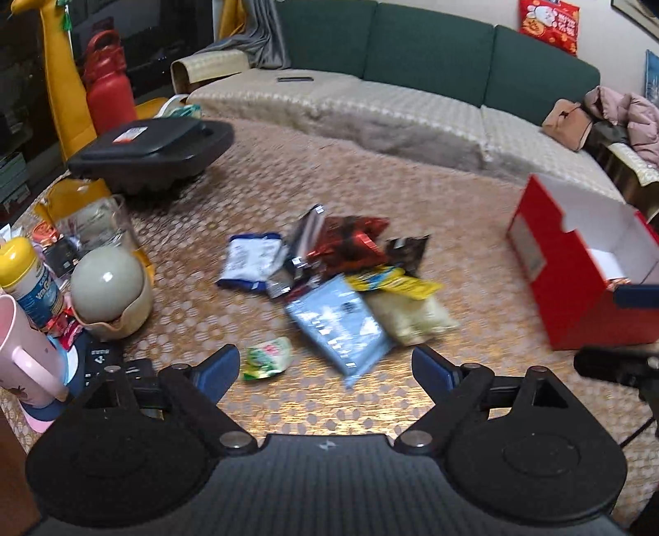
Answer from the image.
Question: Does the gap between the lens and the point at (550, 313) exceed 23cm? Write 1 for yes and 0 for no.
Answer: 1

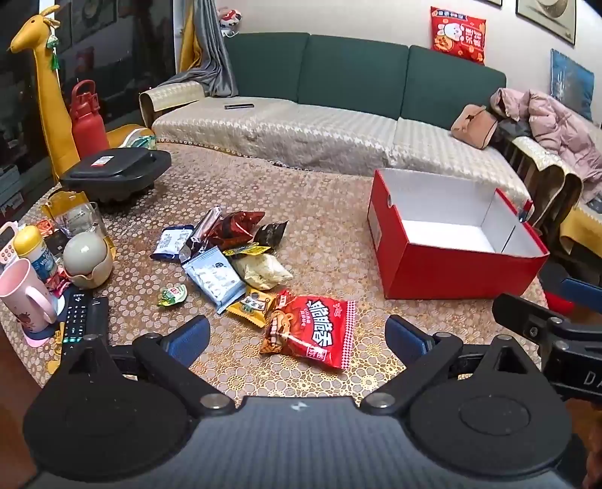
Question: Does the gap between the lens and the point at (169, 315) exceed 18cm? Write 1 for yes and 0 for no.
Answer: 1

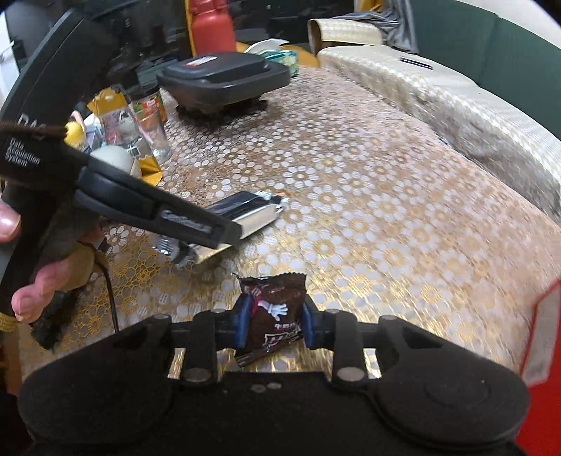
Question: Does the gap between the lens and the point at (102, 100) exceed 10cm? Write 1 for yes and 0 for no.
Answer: 1

